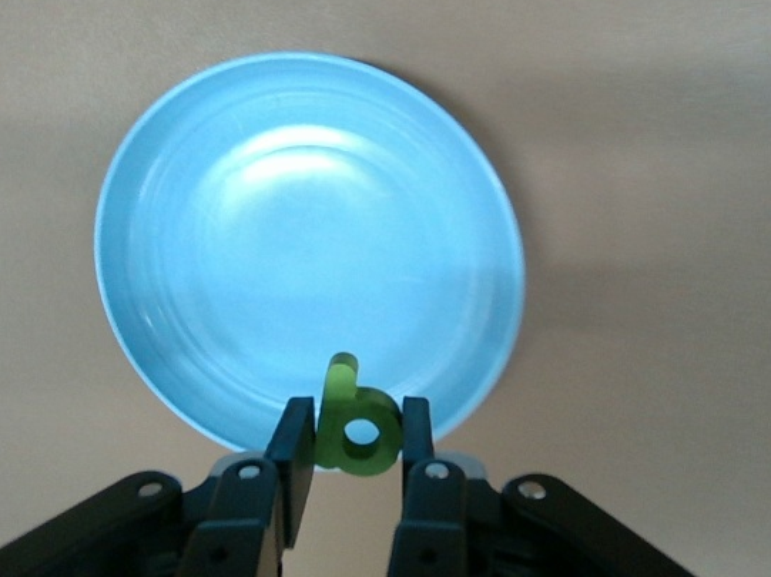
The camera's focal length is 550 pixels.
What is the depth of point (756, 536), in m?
0.29
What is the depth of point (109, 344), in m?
0.30
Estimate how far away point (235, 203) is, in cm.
26.8
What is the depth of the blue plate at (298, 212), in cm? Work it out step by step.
True size ~ 19.6 cm
Opposite edges: (95, 263), (518, 233)
Size in the image = sqrt((518 - 95)**2 + (263 - 233)**2) = 424 px
Distance = focal length * true size / size in the image = 550 * 19.6 / 424 = 25.4 cm
